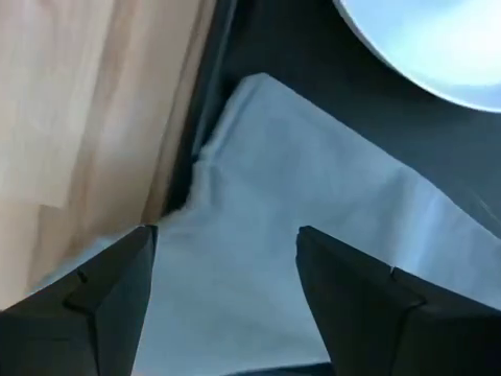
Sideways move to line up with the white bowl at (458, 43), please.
14.6 cm to the right
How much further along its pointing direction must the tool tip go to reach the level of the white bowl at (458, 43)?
roughly 12.7 cm
